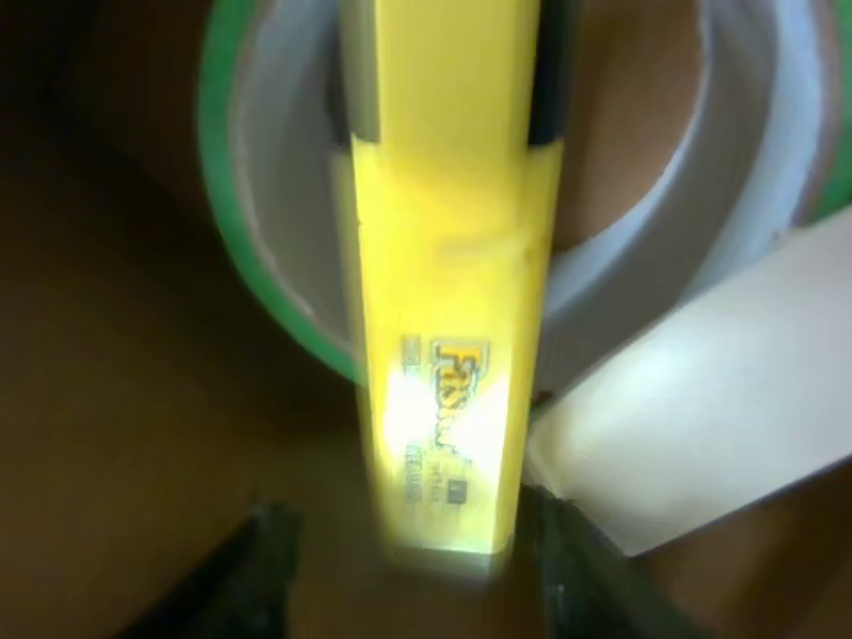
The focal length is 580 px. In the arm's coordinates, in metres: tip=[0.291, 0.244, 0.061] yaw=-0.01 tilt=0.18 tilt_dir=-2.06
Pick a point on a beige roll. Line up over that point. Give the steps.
Beige roll: at (760, 371)
Spot straight below the gripper: (419, 502)
Gap right in the picture ~ 0.045 m
Gap up in the picture ~ 0.033 m
Picture right, in the arm's axes = (cos(yaw), sin(yaw)) = (cos(-0.01), sin(-0.01)) = (1.000, -0.010)
Picture up, in the arm's axes = (-sin(yaw), cos(yaw)) = (0.010, 1.000)
Move = gap right * picture right + gap up * picture up = 0.045 * (1.000, -0.010) + 0.033 * (0.010, 1.000) = (0.045, 0.033) m
Target = tip + move = (0.291, 0.244) + (0.045, 0.033) = (0.336, 0.277) m
Length of the move = sqrt(0.045**2 + 0.033**2) = 0.056 m
Lined up to begin with (within 0.02 m)? 0.056 >= 0.02, so no
